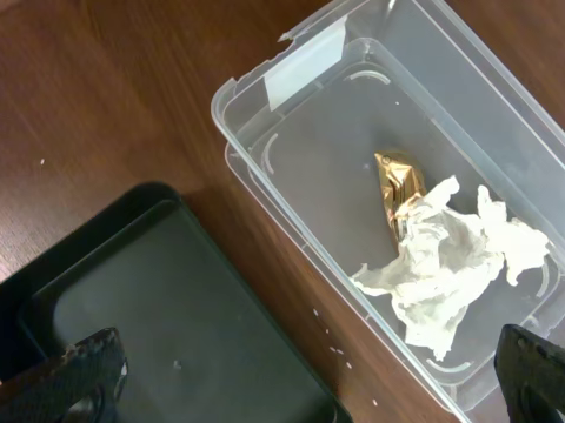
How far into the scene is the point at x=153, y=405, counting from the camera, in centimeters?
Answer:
Roughly 33 centimeters.
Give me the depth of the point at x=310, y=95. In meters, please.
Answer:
Roughly 0.36 meters.
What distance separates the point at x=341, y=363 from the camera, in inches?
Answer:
Roughly 13 inches.
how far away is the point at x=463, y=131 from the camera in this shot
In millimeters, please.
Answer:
Roughly 351 millimeters.
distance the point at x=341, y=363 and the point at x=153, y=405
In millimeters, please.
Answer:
Roughly 165 millimeters.
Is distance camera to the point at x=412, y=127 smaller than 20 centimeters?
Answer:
Nope.
